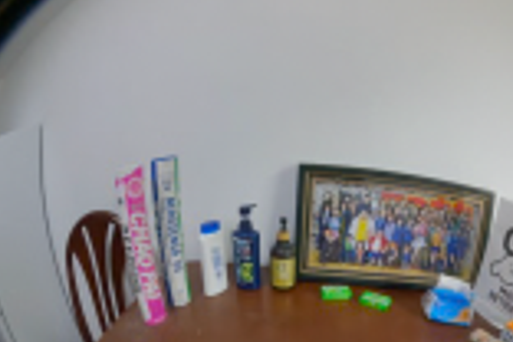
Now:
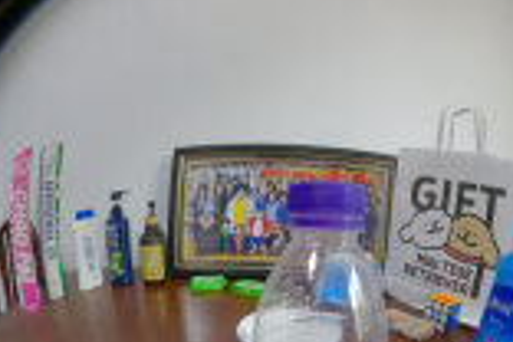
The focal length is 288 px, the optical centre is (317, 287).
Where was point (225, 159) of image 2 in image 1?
[347, 179]
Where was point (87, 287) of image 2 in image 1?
[212, 293]
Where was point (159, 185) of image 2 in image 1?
[277, 194]
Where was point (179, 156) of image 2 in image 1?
[304, 172]
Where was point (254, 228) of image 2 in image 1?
[373, 244]
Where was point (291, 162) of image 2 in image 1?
[406, 188]
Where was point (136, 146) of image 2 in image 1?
[249, 151]
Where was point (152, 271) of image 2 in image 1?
[283, 279]
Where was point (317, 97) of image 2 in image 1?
[428, 124]
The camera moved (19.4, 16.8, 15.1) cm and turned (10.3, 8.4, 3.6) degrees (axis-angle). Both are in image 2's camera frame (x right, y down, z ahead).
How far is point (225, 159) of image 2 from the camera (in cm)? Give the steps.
In image 1: (347, 179)
Lens distortion: too large to triangulate
Estimated depth ≈ 66.4 cm
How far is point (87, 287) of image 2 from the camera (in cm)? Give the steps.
In image 1: (212, 293)
Lens distortion: too large to triangulate
Estimated depth ≈ 55.0 cm
